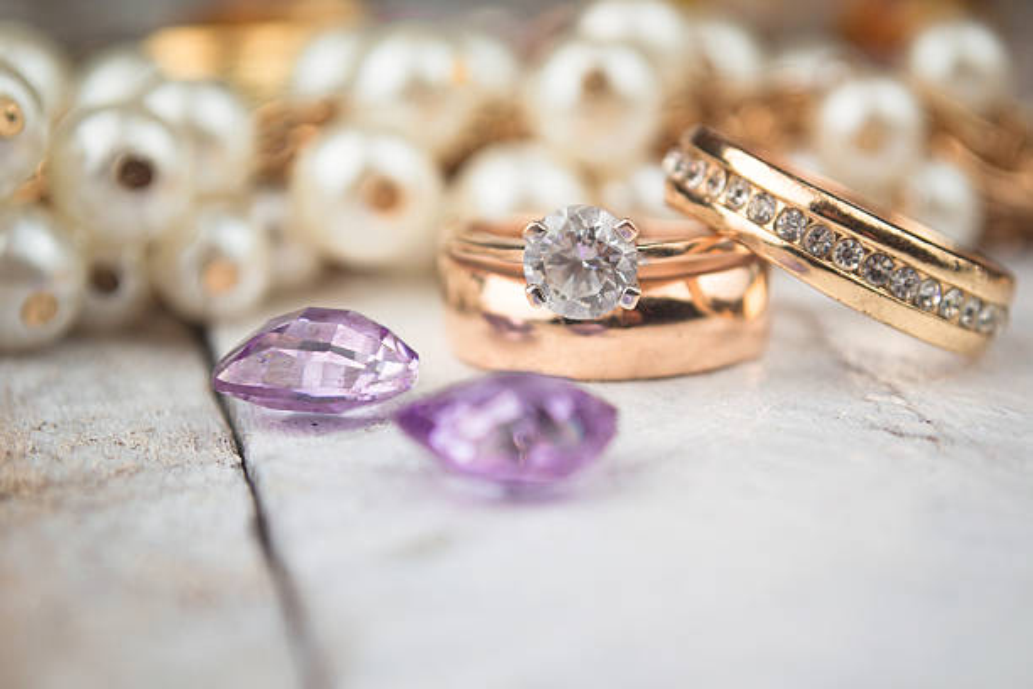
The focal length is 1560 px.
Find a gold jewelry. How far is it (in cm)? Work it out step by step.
Location: (841, 245)
Edges: (665, 161), (1003, 323)
Span in the image = √((1003 - 665)² + (323 - 161)²) = 375 px
Actual span ≈ 2.2 cm
Depth = focal length × actual span / span in the image = 1560 × 2.2 / 375 = 9.2 cm
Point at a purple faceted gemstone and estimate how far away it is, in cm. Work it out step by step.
Location: (512, 428)
Edges: (399, 424), (615, 429)
Span in the image = √((615 - 399)² + (429 - 424)²) = 216 px
Actual span ≈ 1.1 cm
Depth = focal length × actual span / span in the image = 1560 × 1.1 / 216 = 7.9 cm
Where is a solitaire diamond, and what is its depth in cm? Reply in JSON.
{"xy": [581, 262], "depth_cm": 9.1}
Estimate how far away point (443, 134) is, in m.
0.12
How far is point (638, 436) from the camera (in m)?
0.09
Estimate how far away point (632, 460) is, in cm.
8.3
